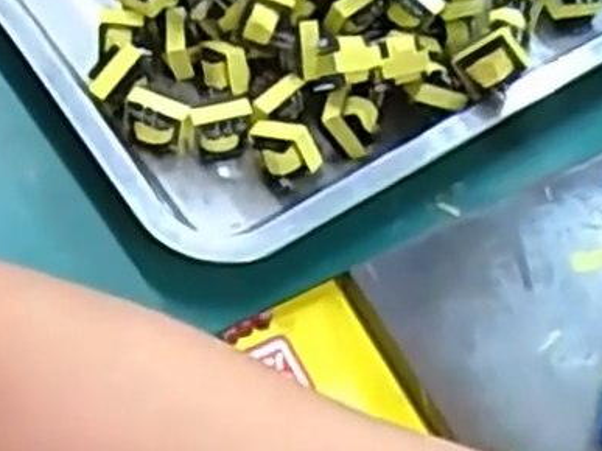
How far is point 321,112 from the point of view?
0.427m

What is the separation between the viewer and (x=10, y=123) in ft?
1.386

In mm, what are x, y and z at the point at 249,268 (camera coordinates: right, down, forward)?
(-19, 15, 392)

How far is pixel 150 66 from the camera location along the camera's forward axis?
45.1 cm

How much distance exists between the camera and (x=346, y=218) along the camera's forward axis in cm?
41.2

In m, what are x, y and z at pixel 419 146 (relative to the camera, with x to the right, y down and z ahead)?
(0.046, -0.032, 0.423)

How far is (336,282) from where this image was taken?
41.3 centimetres

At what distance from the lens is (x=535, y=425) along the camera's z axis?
38.8cm

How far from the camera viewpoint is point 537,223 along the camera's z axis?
1.393 ft

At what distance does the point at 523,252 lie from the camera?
0.416 m

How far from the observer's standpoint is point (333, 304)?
0.417 m

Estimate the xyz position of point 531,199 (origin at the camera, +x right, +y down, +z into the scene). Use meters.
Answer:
(0.090, -0.011, 0.431)
